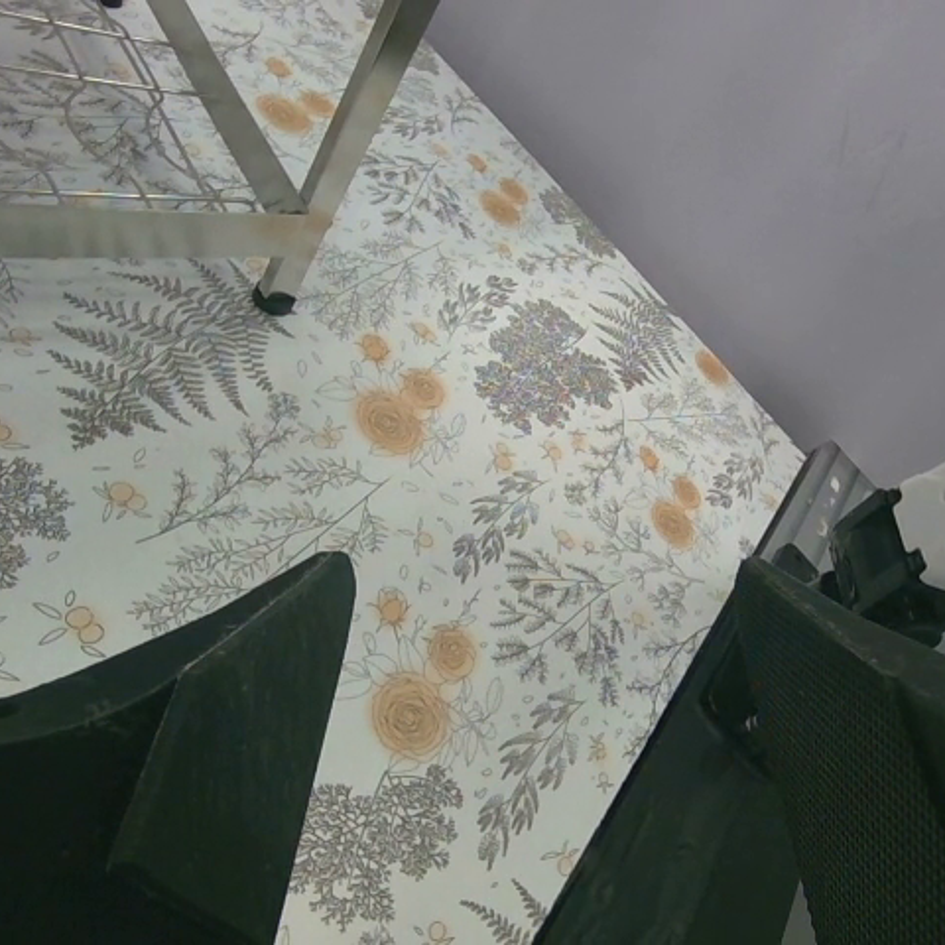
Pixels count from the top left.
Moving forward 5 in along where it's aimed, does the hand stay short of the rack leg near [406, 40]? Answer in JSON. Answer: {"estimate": true}
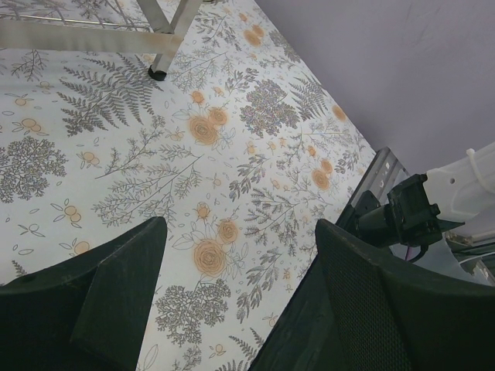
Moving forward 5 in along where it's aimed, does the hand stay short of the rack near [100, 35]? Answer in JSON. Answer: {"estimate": true}
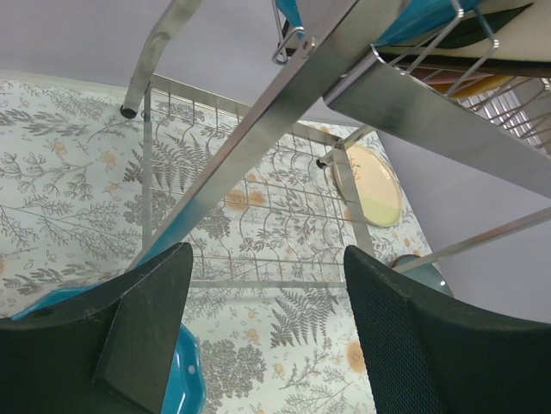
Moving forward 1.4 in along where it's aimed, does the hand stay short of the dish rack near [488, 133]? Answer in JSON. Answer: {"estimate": true}
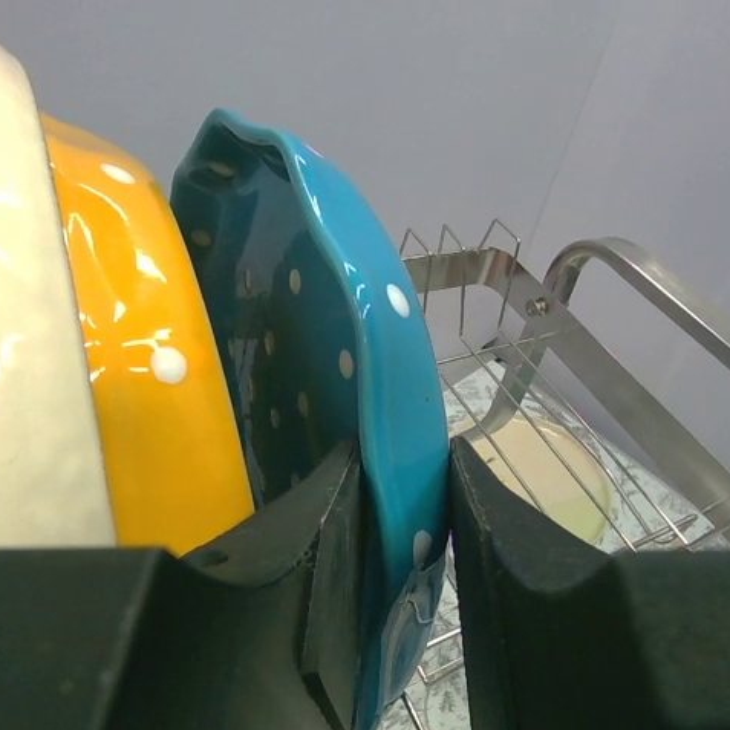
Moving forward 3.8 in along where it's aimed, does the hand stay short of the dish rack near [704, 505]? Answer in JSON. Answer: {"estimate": false}
